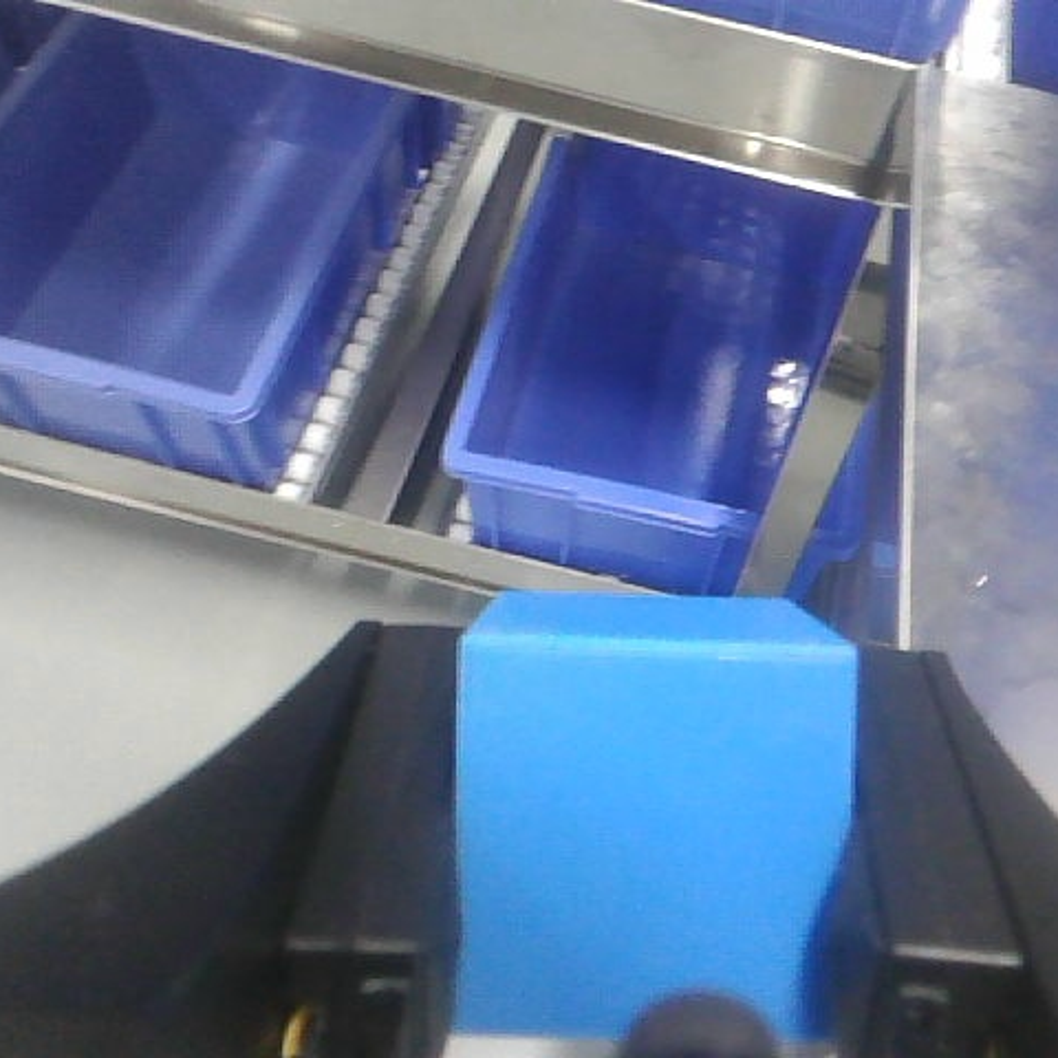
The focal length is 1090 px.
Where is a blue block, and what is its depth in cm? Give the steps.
Position in the image: (655, 748)
Endpoints: (650, 1001), (659, 598)
Size in pixels = sqrt((659 - 650)**2 + (1001 - 598)**2) = 403 px
Physical size ~ 3.7 cm
Depth = focal length * physical size / size in pixels = 1090 * 3.7 / 403 = 10.0 cm
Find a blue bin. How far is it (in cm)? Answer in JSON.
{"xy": [664, 309], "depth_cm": 118.3}
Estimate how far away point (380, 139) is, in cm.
105.7
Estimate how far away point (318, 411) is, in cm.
106.0
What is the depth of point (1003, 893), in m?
0.081
